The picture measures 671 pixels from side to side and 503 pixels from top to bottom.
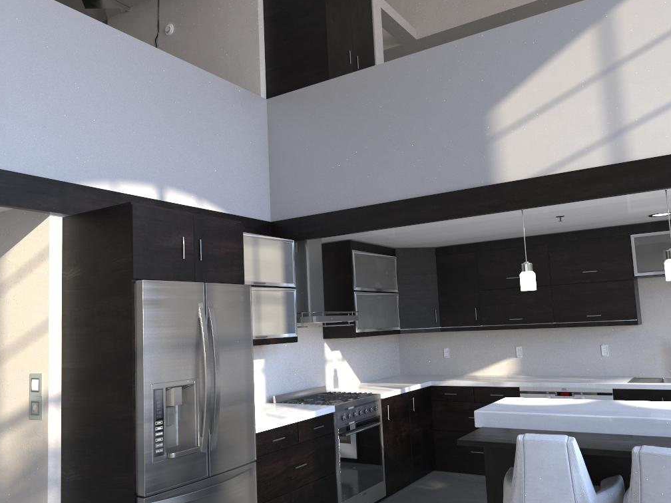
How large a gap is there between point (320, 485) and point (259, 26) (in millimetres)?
3902

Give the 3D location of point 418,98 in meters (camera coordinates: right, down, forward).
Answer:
(0.62, -1.14, 4.42)

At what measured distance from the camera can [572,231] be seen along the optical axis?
5.66 meters

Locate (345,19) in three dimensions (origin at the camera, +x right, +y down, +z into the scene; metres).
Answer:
(0.09, -2.06, 5.29)

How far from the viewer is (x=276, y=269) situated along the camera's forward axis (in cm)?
453

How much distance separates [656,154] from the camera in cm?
353

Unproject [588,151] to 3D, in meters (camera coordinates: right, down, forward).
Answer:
(1.60, -0.63, 3.73)

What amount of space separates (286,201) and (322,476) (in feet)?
7.26

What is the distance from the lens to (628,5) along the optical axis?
12.1 feet

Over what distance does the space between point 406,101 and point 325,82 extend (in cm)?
80

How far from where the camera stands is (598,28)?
377 centimetres

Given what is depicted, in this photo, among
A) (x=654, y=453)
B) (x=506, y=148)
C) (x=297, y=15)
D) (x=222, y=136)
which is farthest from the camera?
(x=297, y=15)

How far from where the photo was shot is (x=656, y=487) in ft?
7.60

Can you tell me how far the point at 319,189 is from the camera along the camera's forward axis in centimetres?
484

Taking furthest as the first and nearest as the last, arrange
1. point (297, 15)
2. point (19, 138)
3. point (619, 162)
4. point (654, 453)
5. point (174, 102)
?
point (297, 15), point (174, 102), point (619, 162), point (19, 138), point (654, 453)

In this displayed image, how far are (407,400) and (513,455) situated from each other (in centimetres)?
224

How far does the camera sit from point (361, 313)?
218 inches

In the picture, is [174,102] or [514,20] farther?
[514,20]

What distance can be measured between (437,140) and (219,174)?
169 centimetres

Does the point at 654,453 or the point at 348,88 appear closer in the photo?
the point at 654,453

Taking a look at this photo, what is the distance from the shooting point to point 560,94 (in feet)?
12.7

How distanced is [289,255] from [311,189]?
1.94ft

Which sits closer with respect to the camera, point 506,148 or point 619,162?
point 619,162
